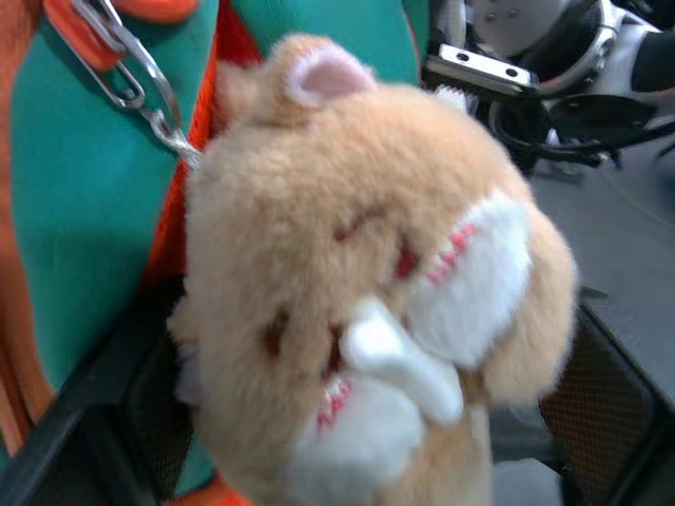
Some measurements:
- The surface at [569, 422] is less than 5 inches from camera, true?
- yes
- Camera distance of the surface at [407, 454]?
- 2.5 inches
- Please give distance of the surface at [458, 88] from the surface at [430, 317].
- 4.2 inches
- Could you figure out which of the surface at [458, 88] and the surface at [457, 161] is farther away?
- the surface at [458, 88]
- What's the 3D distance the surface at [268, 454] to the surface at [462, 485]?
- 1.4 inches
- what is distance of the surface at [462, 485] to the camera
- 2.8 inches
- Camera distance of the surface at [268, 454]?
- 2.5 inches
